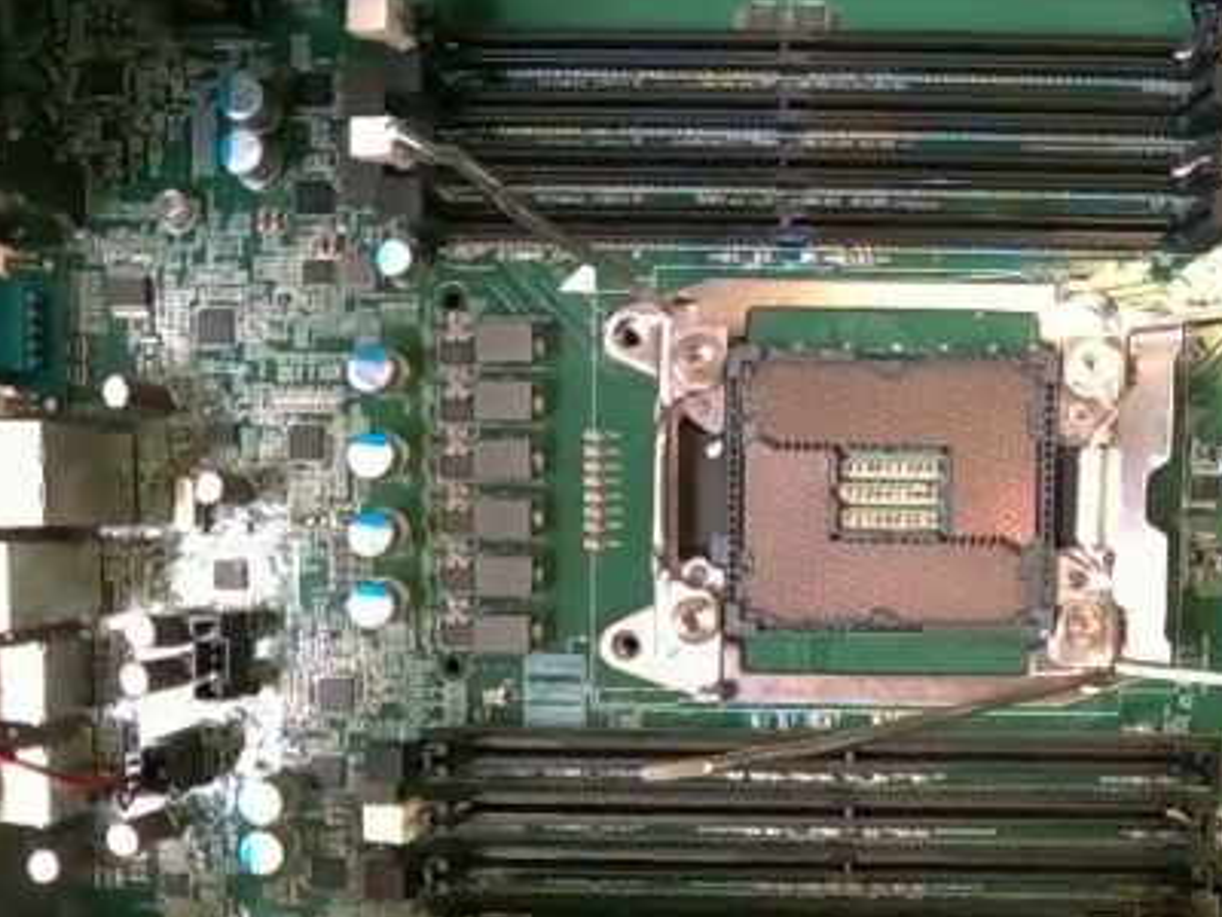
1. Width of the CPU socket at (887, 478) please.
~86 millimeters
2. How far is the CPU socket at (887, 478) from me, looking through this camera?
~218 millimeters
